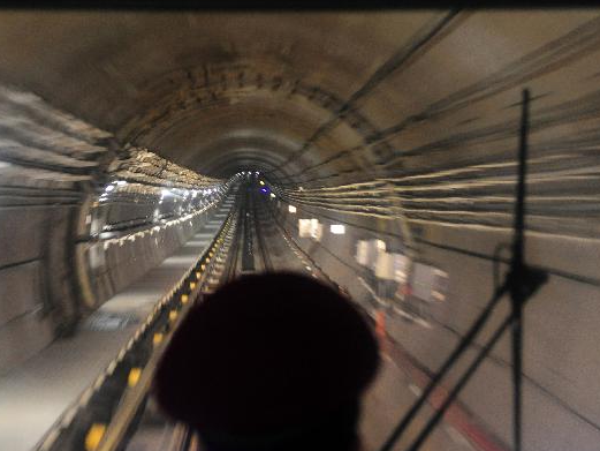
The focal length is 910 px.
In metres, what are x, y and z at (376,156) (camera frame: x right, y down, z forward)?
(0.75, -0.69, 9.07)

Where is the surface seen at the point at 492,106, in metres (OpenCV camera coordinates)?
(1.18, -0.73, 5.62)

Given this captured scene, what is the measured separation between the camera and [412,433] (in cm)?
383

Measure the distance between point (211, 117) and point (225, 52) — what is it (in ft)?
19.1

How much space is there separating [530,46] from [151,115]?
5.72 metres

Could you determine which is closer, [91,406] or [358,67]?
[358,67]

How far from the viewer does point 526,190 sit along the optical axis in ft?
18.2

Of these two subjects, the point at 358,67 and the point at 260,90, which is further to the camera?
the point at 260,90

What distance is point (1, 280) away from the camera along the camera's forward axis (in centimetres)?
779

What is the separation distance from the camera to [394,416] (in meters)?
5.15

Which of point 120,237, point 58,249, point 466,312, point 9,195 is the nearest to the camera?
point 466,312

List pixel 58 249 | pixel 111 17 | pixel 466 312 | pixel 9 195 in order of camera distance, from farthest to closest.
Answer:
pixel 58 249
pixel 9 195
pixel 466 312
pixel 111 17

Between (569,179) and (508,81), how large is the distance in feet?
2.14

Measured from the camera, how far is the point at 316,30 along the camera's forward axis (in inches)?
206

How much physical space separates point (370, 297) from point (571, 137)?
14.4 ft

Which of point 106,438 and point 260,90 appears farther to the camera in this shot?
point 260,90

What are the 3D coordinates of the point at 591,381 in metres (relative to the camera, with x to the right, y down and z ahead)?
(1.37, 0.73, 4.38)

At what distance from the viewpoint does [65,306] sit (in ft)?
35.2

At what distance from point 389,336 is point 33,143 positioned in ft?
11.6

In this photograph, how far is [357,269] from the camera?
9.92m

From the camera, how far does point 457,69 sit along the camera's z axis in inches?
216

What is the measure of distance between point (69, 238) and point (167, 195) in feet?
34.6

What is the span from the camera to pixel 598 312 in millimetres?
4376
